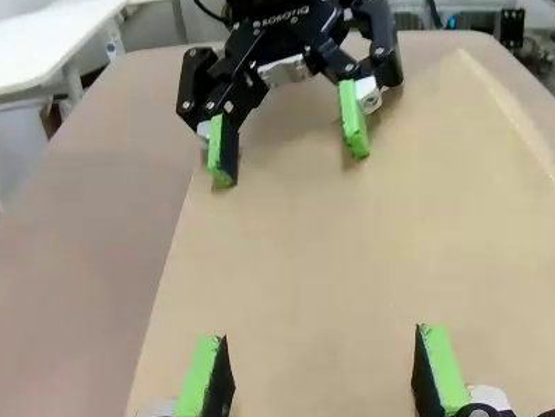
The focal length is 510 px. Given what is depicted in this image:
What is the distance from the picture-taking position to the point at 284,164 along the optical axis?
0.984ft

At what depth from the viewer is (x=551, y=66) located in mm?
2485

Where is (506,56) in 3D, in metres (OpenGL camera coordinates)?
(0.318, 0.210, -0.633)

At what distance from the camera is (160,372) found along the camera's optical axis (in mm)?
179

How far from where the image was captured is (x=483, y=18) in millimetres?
1623

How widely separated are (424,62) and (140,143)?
1.228 ft

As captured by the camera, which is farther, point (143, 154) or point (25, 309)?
point (143, 154)

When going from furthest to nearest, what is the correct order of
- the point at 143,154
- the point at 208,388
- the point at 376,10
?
the point at 143,154
the point at 376,10
the point at 208,388

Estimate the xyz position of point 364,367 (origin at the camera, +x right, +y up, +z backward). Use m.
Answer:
(0.031, -0.058, -0.176)

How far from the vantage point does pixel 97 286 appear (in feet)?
1.153

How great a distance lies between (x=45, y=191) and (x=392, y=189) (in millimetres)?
345

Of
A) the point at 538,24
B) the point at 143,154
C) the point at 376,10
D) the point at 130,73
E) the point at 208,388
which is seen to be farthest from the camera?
the point at 538,24

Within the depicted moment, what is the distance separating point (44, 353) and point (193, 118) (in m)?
0.184

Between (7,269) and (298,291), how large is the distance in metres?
0.278

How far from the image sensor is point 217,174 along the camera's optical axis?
288mm

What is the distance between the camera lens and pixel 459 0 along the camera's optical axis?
1458 mm

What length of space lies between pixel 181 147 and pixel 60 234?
0.495 feet

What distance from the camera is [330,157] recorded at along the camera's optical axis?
29.5cm

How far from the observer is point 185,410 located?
4.37 inches

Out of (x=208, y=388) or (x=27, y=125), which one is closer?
(x=208, y=388)

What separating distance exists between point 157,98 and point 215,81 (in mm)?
302

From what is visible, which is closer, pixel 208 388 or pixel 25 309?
pixel 208 388

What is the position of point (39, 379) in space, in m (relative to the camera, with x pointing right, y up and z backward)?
(-0.151, -0.109, -0.286)
